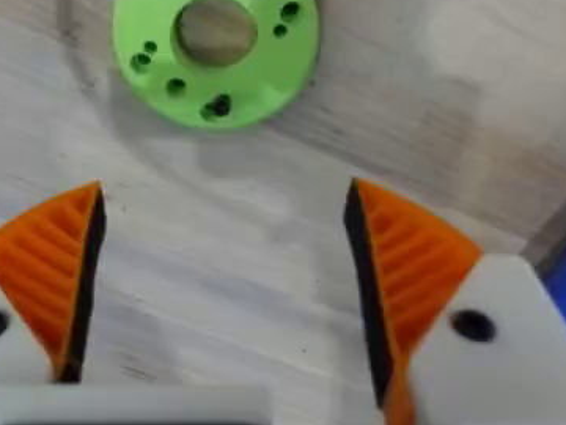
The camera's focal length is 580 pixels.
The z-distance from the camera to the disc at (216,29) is 257 millimeters.
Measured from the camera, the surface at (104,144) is 289 millimeters away.
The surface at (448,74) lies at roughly 278 millimeters from the camera.
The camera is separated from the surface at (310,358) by 382 millimeters.
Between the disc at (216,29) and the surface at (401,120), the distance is 102 millimeters.
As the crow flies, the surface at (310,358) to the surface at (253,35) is 217 millimeters.
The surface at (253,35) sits 256 millimeters from the camera.
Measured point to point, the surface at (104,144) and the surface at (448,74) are 173 millimeters apart.
